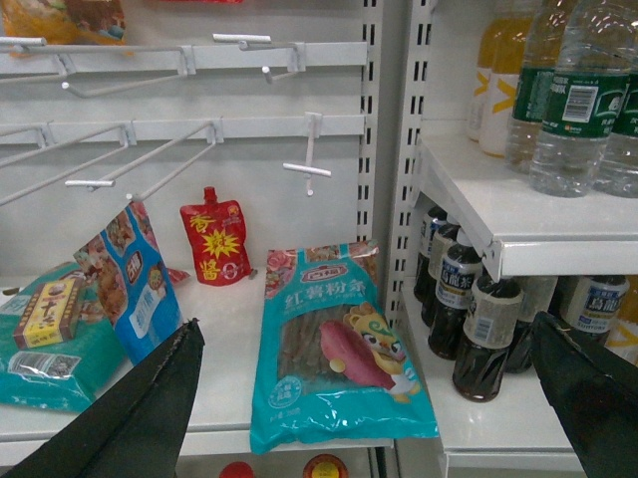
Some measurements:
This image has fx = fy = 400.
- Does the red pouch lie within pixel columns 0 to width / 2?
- Yes
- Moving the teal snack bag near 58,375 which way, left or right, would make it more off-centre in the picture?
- Left
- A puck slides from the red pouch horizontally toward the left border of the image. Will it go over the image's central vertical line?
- No
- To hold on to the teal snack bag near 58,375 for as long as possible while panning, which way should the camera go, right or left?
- Left
